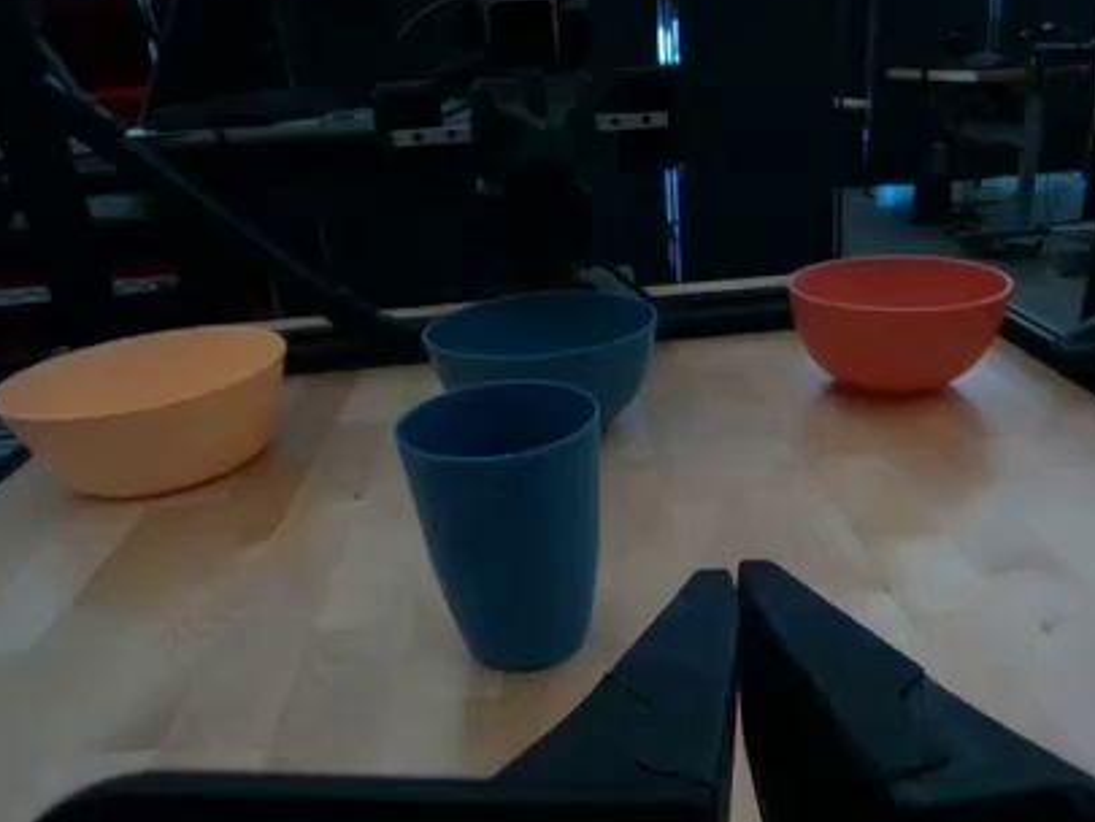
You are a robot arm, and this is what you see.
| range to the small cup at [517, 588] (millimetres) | 326 |
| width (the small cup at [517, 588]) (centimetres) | 6.3 |
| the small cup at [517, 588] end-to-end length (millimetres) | 114 |
